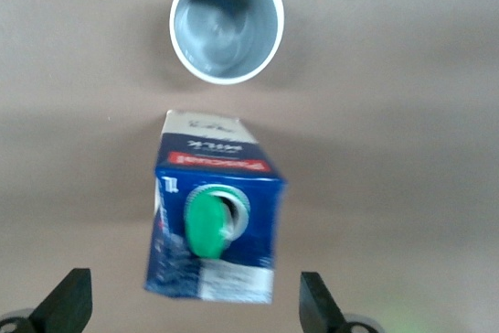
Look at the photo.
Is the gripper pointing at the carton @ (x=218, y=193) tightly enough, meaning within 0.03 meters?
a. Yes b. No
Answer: b
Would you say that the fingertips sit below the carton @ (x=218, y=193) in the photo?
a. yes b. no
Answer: a
